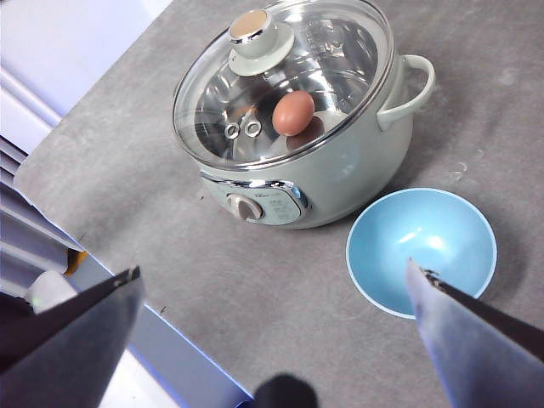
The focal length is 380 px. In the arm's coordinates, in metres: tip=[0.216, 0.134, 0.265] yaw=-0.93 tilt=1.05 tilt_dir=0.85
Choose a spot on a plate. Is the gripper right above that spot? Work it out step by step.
Plate: at (421, 251)
Going straight down, the gripper lands at: (377, 404)
Offset right in the picture ≈ 0.063 m
Offset up in the picture ≈ 0.124 m
Picture right, in the arm's axes = (cos(yaw), sin(yaw)) = (cos(-0.93), sin(-0.93)) = (0.598, -0.802)
Picture up, in the arm's axes = (-sin(yaw), cos(yaw)) = (0.802, 0.598)
Move = offset right × picture right + offset up × picture up = 0.063 × (0.598, -0.802) + 0.124 × (0.802, 0.598) = (0.137, 0.024) m
Goal = tip + move = (0.216, 0.134) + (0.137, 0.024) = (0.353, 0.158) m
Length of the move = √(0.137² + 0.024²) = 0.139 m
Lined up (within 0.02 m)? 0.139 ≥ 0.02, so no
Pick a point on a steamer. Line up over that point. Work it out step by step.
Steamer: at (357, 178)
Going straight down, the gripper lands at: (377, 404)
Offset right in the picture ≈ 0.019 m (measured in the arm's xy plane; from this camera angle, the point appears left of the landing spot)
Offset up in the picture ≈ 0.177 m
Picture right, in the arm's axes = (cos(yaw), sin(yaw)) = (cos(-0.93), sin(-0.93)) = (0.598, -0.802)
Picture up, in the arm's axes = (-sin(yaw), cos(yaw)) = (0.802, 0.598)
Move = offset right × picture right + offset up × picture up = 0.019 × (0.598, -0.802) + 0.177 × (0.802, 0.598) = (0.153, 0.091) m
Goal = tip + move = (0.216, 0.134) + (0.153, 0.091) = (0.369, 0.225) m
Length of the move = √(0.153² + 0.091²) = 0.178 m
Lined up before the move (within 0.02 m)? 0.178 ≥ 0.02, so no
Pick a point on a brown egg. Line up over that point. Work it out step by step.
Brown egg: at (293, 113)
Going straight down, the gripper lands at: (377, 404)
Offset right in the picture ≈ -0.038 m
Offset up in the picture ≈ 0.275 m
Picture right, in the arm's axes = (cos(yaw), sin(yaw)) = (cos(-0.93), sin(-0.93)) = (0.598, -0.802)
Picture up, in the arm's axes = (-sin(yaw), cos(yaw)) = (0.802, 0.598)
Move = offset right × picture right + offset up × picture up = -0.038 × (0.598, -0.802) + 0.275 × (0.802, 0.598) = (0.198, 0.195) m
Goal = tip + move = (0.216, 0.134) + (0.198, 0.195) = (0.414, 0.329) m
Length of the move = √(0.198² + 0.195²) = 0.278 m
Lined up before the move (within 0.02 m)? 0.278 ≥ 0.02, so no
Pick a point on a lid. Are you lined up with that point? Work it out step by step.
Lid: at (340, 51)
Going straight down, the gripper lands at: (377, 404)
Offset right in the picture ≈ 0.024 m (measured in the arm's xy plane; from this camera angle, the point appears left of the landing spot)
Offset up in the picture ≈ 0.331 m
Picture right, in the arm's axes = (cos(yaw), sin(yaw)) = (cos(-0.93), sin(-0.93)) = (0.598, -0.802)
Picture up, in the arm's axes = (-sin(yaw), cos(yaw)) = (0.802, 0.598)
Move = offset right × picture right + offset up × picture up = 0.024 × (0.598, -0.802) + 0.331 × (0.802, 0.598) = (0.280, 0.179) m
Goal = tip + move = (0.216, 0.134) + (0.280, 0.179) = (0.496, 0.313) m
Length of the move = √(0.280² + 0.179²) = 0.332 m
Lined up (within 0.02 m)? 0.332 ≥ 0.02, so no
